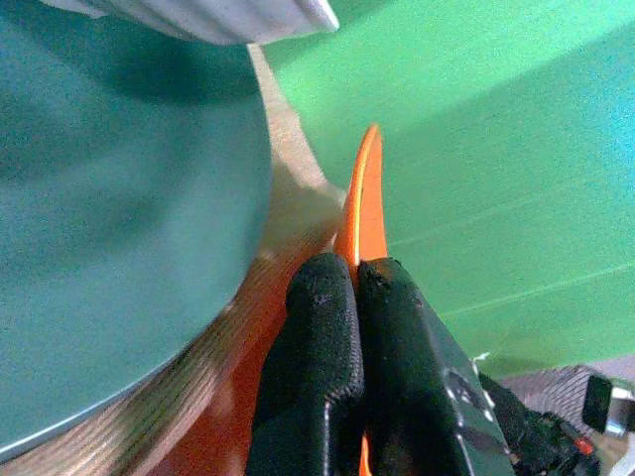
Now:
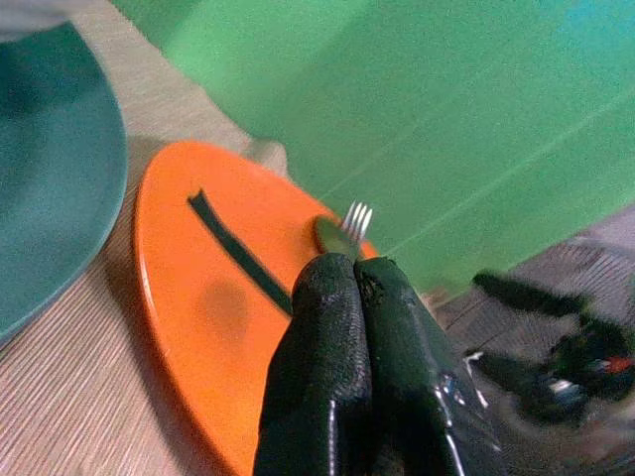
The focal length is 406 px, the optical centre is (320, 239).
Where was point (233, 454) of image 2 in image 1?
out of view
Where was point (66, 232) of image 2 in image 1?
[215, 234]
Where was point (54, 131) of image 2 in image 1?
[213, 127]
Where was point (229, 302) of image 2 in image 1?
hidden
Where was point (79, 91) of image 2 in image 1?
[240, 96]
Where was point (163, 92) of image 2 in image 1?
[271, 106]
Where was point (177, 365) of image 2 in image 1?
hidden
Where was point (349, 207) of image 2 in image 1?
hidden
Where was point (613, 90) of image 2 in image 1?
out of view
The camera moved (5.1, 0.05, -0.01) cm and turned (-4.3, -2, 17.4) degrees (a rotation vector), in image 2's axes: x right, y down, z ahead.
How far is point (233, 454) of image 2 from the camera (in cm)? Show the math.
Same point in image 1: out of view, so can't triangulate
Estimated depth ≈ 13.5 cm
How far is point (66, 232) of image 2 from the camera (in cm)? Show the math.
Same point in image 1: (215, 234)
Lens distortion: small
Without the rotation = (215, 234) rotated by (4.3, 2, -17.4) degrees = (228, 233)
Disparity in x = 228 − 66 = 162 px
Pixels from centre = 228 − 320 = -92 px
Depth = (focal length × move right − pixels from centre × move ahead) / disparity = (406 × 5.1 − (-92) × (-0.01)) / 162 = (2070.6 − 0.92) / 162 = 2069.68 / 162 = 12.8 cm
